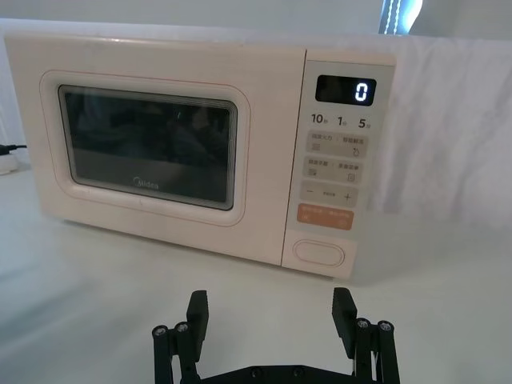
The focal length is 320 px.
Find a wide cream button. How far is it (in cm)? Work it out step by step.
Pixel: (319, 252)
Edges: (293, 248), (344, 257)
Span in pixels = √((344 - 293)² + (257 - 248)²) = 52 px
Actual span ≈ 5.7 cm
Depth = focal length × actual span / span in pixels = 320 × 5.7 / 52 = 35.1 cm
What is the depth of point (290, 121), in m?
0.31
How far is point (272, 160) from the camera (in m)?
0.33
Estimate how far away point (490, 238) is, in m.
0.50
